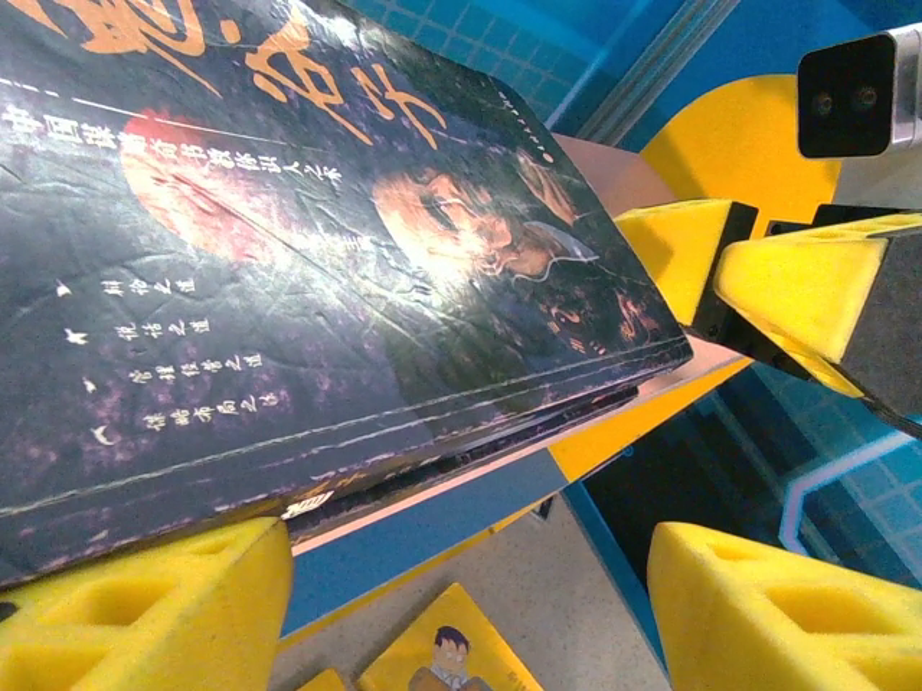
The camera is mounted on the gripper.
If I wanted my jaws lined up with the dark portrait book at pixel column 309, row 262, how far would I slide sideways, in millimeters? 34 mm left
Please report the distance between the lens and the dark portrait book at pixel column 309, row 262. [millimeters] 117 mm
